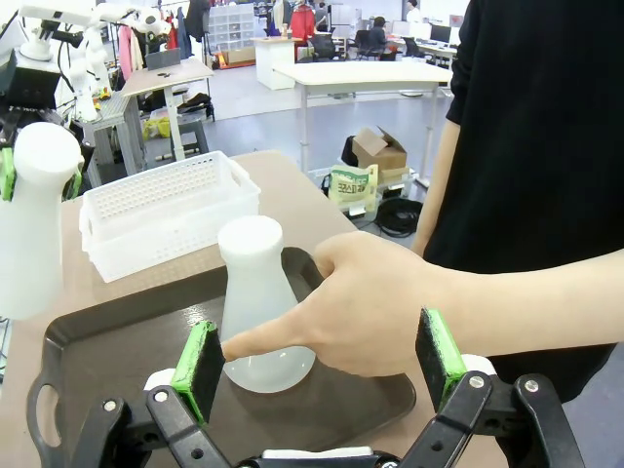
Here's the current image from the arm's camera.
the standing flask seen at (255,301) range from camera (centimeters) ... 27.9
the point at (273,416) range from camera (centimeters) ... 32.0
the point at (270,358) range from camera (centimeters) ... 30.6
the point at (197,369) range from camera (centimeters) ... 10.3
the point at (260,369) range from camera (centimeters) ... 31.0
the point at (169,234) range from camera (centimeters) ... 51.1
